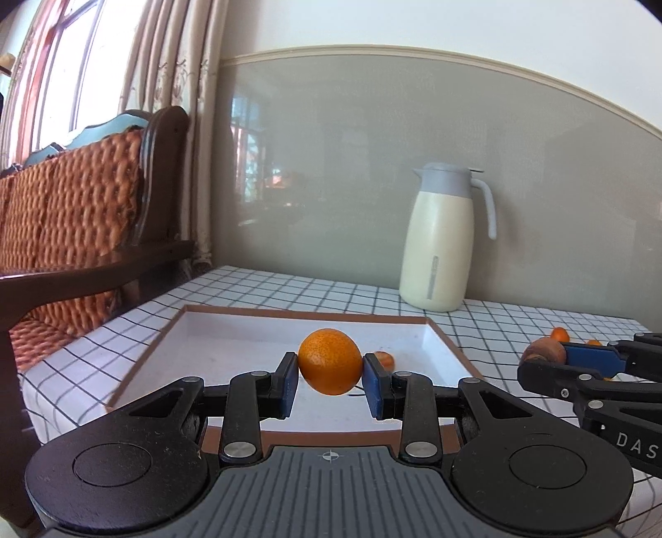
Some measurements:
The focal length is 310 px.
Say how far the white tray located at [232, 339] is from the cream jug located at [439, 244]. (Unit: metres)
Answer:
Roughly 0.380 metres
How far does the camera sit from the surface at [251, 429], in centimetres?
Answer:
Roughly 6.8 centimetres
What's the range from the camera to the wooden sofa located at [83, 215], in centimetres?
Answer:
Roughly 59.8 centimetres
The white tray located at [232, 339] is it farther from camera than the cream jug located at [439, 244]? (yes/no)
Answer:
No
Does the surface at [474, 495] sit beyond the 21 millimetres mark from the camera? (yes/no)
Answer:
Yes
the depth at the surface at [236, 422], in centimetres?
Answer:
Roughly 7.1 centimetres
